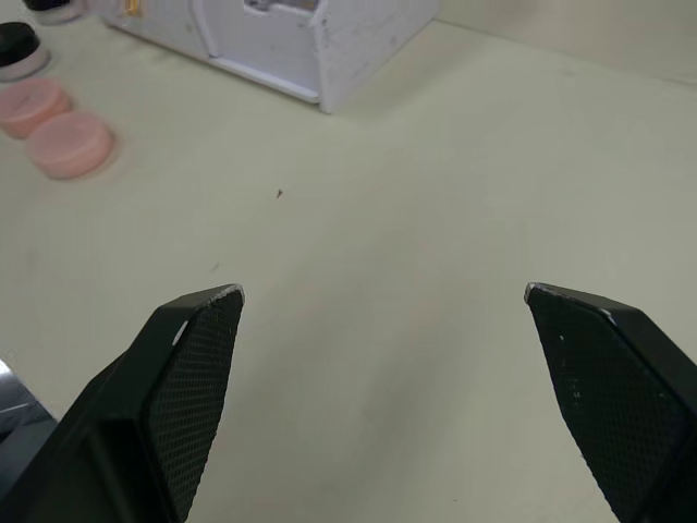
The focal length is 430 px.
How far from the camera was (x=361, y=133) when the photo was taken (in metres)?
0.288

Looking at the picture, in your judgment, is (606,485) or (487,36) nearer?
(606,485)

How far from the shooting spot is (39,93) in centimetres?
32.7

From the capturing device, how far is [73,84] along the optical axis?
0.357 metres

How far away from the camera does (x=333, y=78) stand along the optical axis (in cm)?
28.9

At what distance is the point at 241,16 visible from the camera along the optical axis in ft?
0.953

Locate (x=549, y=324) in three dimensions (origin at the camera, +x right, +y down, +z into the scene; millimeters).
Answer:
(44, 14, 94)

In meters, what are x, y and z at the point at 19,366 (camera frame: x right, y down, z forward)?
(-0.164, 0.054, 0.211)

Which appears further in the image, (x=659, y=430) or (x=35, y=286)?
(x=35, y=286)

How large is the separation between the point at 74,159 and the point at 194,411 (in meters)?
0.285

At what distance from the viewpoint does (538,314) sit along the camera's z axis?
0.323 feet

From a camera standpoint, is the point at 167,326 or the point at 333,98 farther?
the point at 333,98

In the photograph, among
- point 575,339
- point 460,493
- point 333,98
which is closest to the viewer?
point 575,339

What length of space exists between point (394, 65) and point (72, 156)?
0.790 ft

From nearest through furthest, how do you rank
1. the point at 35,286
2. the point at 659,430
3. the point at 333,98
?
the point at 659,430, the point at 35,286, the point at 333,98

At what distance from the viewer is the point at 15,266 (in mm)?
248

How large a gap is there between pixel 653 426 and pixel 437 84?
292 millimetres

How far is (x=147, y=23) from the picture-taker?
35.5 centimetres

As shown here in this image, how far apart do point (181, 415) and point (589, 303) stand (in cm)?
7.5

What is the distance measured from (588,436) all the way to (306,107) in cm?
28.1

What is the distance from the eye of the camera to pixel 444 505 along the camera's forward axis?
0.147m

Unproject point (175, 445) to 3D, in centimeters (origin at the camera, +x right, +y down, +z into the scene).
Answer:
(-2.6, 2.8, 6.5)
